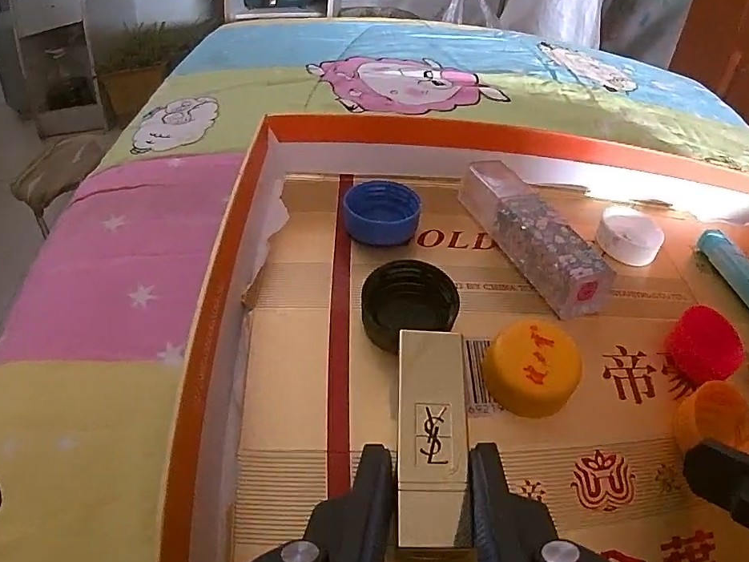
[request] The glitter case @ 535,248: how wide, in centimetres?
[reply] Approximately 2.6 cm.
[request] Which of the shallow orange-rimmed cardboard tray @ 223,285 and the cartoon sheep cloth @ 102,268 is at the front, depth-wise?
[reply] The shallow orange-rimmed cardboard tray.
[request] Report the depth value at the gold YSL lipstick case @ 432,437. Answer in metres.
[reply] Approximately 0.119 m.
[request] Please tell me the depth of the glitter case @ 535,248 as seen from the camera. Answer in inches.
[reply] Approximately 6.8 in.
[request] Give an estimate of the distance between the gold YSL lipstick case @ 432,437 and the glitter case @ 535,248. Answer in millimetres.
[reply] Approximately 85 mm.
